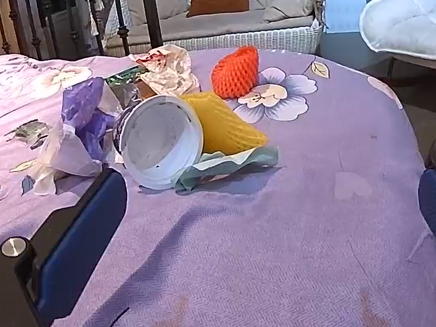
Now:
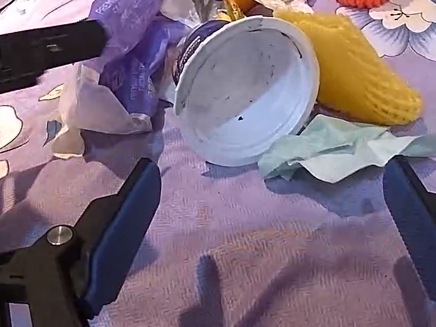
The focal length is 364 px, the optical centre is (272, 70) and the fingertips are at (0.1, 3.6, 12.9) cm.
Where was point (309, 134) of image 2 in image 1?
[199, 163]
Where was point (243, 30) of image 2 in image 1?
[154, 103]
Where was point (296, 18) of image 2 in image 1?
[185, 98]
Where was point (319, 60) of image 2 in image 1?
[201, 122]
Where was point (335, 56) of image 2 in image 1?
[209, 116]
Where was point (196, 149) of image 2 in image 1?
[132, 175]
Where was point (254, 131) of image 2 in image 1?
[167, 172]
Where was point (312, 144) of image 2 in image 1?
[201, 166]
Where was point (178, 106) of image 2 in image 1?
[120, 147]
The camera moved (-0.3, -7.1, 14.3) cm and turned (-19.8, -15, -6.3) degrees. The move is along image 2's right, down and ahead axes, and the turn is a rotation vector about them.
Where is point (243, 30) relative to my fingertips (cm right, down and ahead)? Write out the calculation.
Same point in image 1: (154, 103)
Lens distortion: small
Without the rotation = (154, 103) rotated by (19.8, 15, 6.3) degrees = (256, -32)
Shift in y = -32 - 30 = -62 px
Pixels from centre = -32 - 70 = -102 px
Depth = (focal length × move down - pixels from centre × move ahead) / shift = (364 × (-7.1) - (-102) × 14.3) / (-62) = (-2584.4 - (-1458.6)) / (-62) = -1125.8 / (-62) = 18.2 cm
Right of the camera = (x - centre x) × depth / focal length = (243 - 272) × 18.2 / 364 = -1.4 cm
Down from the camera = (y - centre y) × depth / focal length = (30 - 70) × 18.2 / 364 = -2.0 cm
Offset = (right, down, depth) - fingertips = (-1.4, -2.0, 18.2) - (0.1, 3.6, 12.9) = (-1.5, -5.6, 5.3) cm
Between the fingers? no
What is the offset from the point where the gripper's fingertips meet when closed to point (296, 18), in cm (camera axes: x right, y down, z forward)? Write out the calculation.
Same point in image 1: (185, 98)
Lens distortion: small
Without the rotation = (185, 98) rotated by (19.8, 15, 6.3) degrees = (286, -34)
Shift in y = -34 - 18 = -52 px
Pixels from centre = -34 - 70 = -104 px
Depth = (focal length × move down - pixels from centre × move ahead) / shift = (364 × (-7.1) - (-104) × 14.3) / (-52) = (-2584.4 - (-1487.2)) / (-52) = -1097.2 / (-52) = 21.1 cm
Right of the camera = (x - centre x) × depth / focal length = (296 - 272) × 21.1 / 364 = 1.4 cm
Down from the camera = (y - centre y) × depth / focal length = (18 - 70) × 21.1 / 364 = -3.0 cm
Offset = (right, down, depth) - fingertips = (1.4, -3.0, 21.1) - (0.1, 3.6, 12.9) = (1.3, -6.6, 8.2) cm
Between the fingers? no
